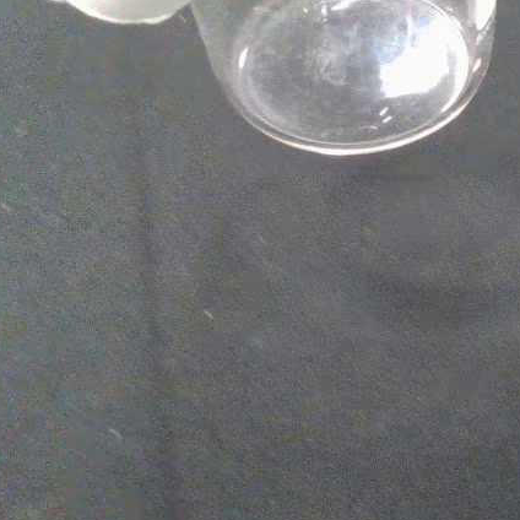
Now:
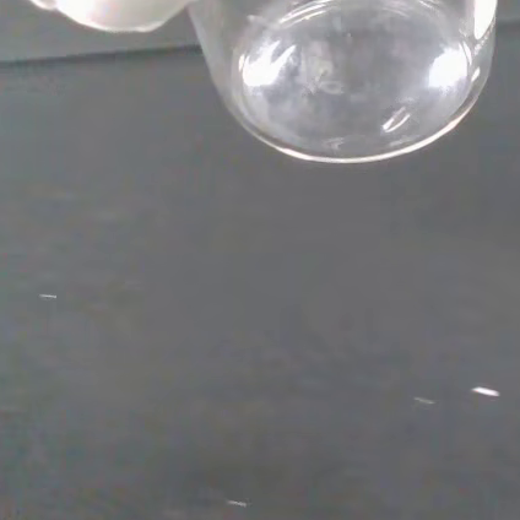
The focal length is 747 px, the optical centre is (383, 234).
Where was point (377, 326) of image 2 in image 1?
out of view
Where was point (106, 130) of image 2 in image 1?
out of view
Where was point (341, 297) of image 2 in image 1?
out of view
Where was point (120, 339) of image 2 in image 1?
out of view
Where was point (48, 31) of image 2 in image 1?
out of view
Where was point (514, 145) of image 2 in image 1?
out of view
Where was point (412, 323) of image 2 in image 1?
out of view
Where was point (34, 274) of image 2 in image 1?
out of view
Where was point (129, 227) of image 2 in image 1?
out of view
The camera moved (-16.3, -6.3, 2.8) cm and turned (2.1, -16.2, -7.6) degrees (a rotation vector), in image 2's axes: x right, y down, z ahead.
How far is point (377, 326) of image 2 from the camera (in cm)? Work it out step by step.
In image 1: out of view, so can't triangulate
Estimated depth ≈ 23.4 cm
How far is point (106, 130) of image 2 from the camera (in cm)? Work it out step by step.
In image 1: out of view, so can't triangulate
Estimated depth ≈ 32.7 cm
